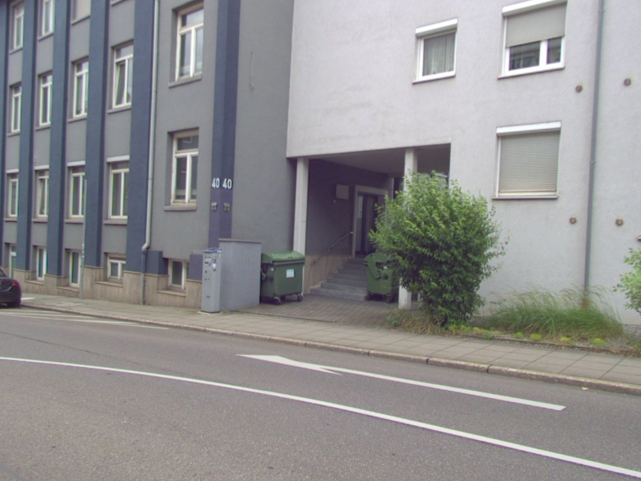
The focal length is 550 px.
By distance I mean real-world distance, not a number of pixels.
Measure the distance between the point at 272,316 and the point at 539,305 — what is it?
6313 mm

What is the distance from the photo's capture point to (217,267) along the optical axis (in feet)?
46.8

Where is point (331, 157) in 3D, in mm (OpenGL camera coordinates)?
(334, 2449, -16521)

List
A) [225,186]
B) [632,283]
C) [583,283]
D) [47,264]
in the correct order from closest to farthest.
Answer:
[632,283] < [583,283] < [225,186] < [47,264]

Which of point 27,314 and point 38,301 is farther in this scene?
point 38,301

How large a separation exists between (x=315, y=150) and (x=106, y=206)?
8102 mm

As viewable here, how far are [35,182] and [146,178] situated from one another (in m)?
8.68

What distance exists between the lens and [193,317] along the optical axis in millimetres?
13896

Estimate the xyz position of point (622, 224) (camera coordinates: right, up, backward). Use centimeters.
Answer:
(602, 31, -1113)

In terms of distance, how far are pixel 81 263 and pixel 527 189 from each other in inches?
637

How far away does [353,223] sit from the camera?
19.9 metres

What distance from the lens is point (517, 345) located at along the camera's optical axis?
948cm

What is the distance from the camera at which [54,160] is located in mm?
21231

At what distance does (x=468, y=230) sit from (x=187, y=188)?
9149 millimetres

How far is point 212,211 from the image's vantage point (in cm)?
1504

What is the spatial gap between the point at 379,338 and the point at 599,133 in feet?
20.2

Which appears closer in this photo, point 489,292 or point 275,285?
point 489,292

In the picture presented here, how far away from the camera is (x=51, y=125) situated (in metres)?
21.9

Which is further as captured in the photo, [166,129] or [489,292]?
[166,129]

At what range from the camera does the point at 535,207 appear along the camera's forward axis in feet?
40.0

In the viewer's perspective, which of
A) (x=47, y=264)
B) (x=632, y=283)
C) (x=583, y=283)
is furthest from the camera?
(x=47, y=264)

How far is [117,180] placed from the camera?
19781 millimetres

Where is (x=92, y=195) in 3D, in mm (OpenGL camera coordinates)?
(-8211, 1564, -19301)
